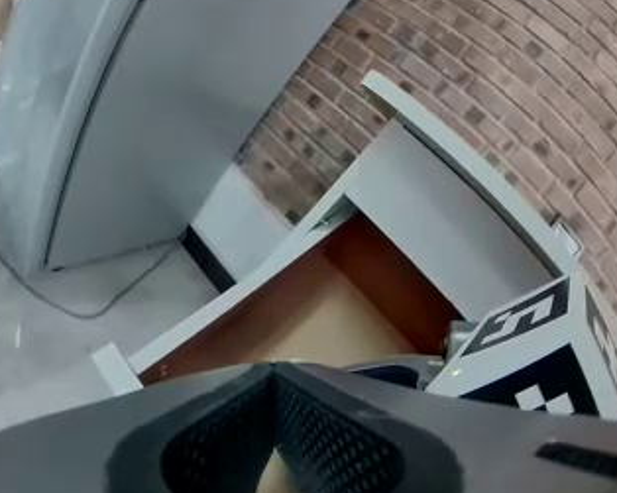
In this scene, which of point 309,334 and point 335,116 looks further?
point 335,116

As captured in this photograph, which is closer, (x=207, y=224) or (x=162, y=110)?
(x=162, y=110)

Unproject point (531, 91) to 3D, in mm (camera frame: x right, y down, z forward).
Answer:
(551, -360, 585)

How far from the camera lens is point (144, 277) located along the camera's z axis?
0.800 m

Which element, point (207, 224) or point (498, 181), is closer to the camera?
point (498, 181)

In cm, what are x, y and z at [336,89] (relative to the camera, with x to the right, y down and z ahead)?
(8.7, -43.5, 76.1)

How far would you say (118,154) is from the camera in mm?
494

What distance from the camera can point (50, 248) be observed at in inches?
20.52

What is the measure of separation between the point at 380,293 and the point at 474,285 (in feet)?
0.533

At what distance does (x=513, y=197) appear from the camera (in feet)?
0.553

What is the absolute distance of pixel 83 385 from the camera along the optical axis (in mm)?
511

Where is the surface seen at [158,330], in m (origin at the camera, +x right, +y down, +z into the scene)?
(-0.403, 0.238, 0.735)

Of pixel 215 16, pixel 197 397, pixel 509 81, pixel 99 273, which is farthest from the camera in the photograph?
pixel 99 273

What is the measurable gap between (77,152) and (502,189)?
59.2 cm

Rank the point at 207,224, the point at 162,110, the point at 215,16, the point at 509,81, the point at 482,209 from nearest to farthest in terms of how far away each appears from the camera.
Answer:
the point at 482,209, the point at 215,16, the point at 162,110, the point at 509,81, the point at 207,224

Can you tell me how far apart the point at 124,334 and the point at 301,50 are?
2.817 feet

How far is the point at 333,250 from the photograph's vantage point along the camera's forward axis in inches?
15.82

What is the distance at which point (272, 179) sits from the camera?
0.892 meters

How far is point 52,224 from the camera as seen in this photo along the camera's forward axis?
0.479 m

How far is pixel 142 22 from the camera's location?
322 millimetres

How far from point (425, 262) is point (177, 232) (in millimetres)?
905

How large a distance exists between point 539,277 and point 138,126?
2.068 feet

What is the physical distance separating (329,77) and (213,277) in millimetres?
743
